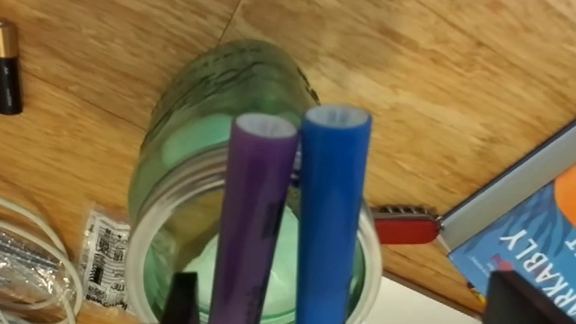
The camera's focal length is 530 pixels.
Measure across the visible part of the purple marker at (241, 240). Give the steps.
True size ≈ 1.6 cm
Edge pixels: (219, 238), (275, 245)
Size in the image = √((275 − 219)² + (245 − 238)²) = 56 px
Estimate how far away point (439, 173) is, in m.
0.343
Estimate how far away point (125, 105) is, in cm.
31.3
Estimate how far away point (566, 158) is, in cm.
31.2
